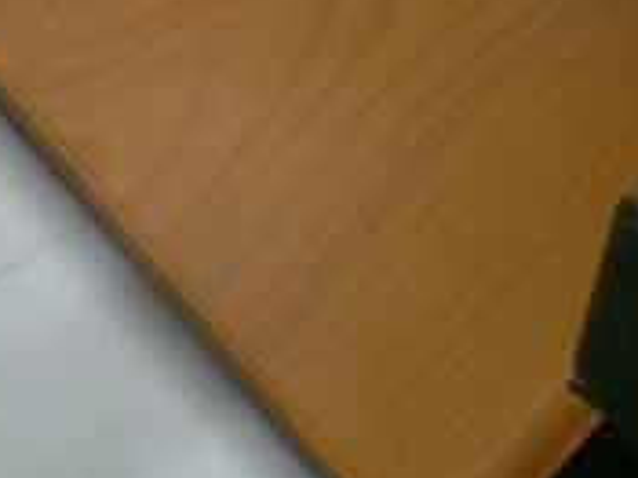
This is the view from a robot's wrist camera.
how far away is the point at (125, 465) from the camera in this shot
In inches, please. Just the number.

6.5

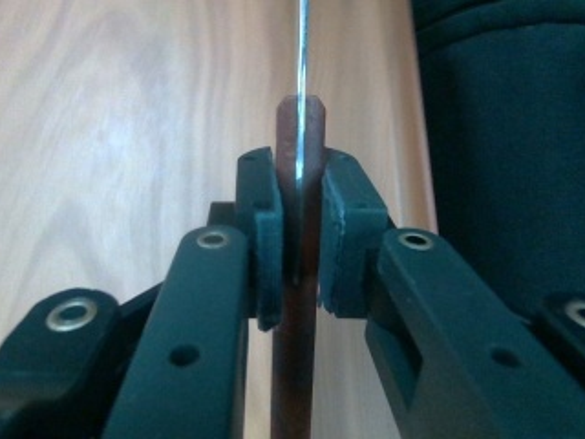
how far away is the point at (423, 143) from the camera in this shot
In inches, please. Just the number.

6.5

